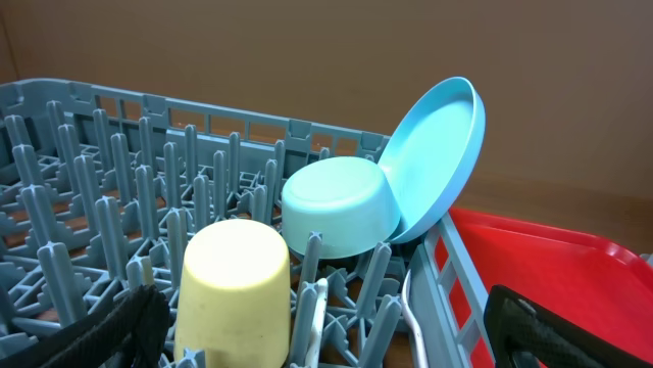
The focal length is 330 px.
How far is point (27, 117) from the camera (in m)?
0.405
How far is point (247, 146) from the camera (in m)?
0.431
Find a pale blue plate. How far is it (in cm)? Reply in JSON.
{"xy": [430, 156], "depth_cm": 35.2}
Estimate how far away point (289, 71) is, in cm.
54.1
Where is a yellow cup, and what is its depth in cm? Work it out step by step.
Location: (235, 296)
Endpoints: (181, 291), (289, 296)
Apparent size = sqrt((289 - 181)**2 + (296 - 291)**2) = 108 px
Actual size ~ 5.7 cm
Depth = focal length * actual size / apparent size = 330 * 5.7 / 108 = 17.4 cm
